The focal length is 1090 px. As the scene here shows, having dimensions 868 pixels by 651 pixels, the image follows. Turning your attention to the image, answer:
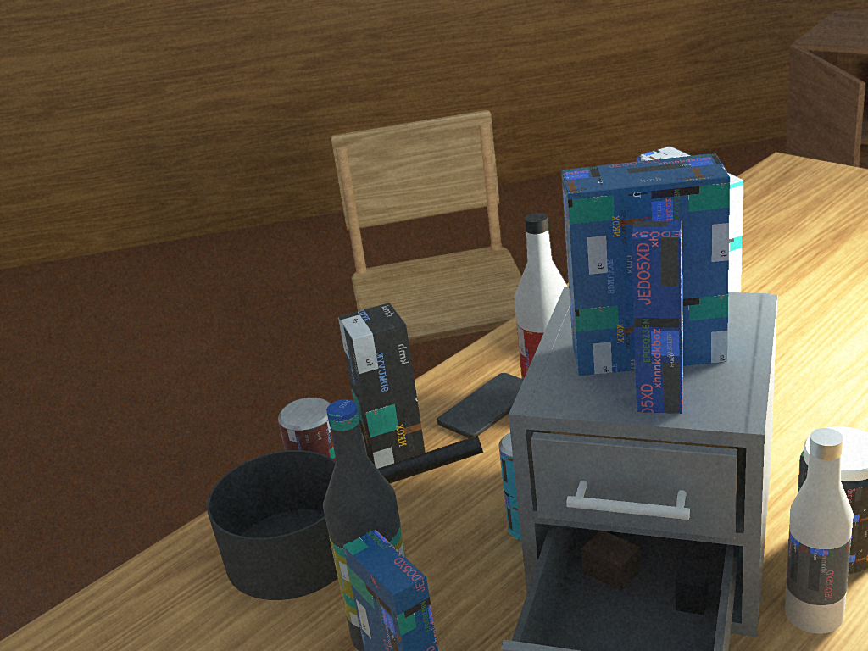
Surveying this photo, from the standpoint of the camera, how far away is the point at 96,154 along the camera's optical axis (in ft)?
14.10

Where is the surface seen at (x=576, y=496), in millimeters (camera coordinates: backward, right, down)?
(-1075, 141, 169)

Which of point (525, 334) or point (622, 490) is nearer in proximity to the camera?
point (622, 490)

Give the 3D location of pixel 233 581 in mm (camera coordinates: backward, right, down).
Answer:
(-1304, -241, 308)

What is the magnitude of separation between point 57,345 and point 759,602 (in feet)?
10.28

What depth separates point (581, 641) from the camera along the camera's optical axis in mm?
1142

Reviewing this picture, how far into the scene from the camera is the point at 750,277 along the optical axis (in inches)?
71.88

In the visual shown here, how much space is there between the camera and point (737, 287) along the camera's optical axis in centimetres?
156.5

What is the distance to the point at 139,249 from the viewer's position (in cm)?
447.1

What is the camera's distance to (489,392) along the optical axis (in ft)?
5.25

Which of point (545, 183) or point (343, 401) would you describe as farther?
point (545, 183)

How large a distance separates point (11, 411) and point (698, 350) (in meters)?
2.85

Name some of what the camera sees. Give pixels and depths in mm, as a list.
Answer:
- box (607, 254): 1074 mm
- phone (482, 406): 1569 mm

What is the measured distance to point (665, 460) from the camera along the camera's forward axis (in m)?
1.05

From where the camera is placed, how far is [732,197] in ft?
4.89

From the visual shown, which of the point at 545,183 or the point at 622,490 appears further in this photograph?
the point at 545,183

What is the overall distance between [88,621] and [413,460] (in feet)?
1.40

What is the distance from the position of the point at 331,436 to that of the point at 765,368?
0.57m
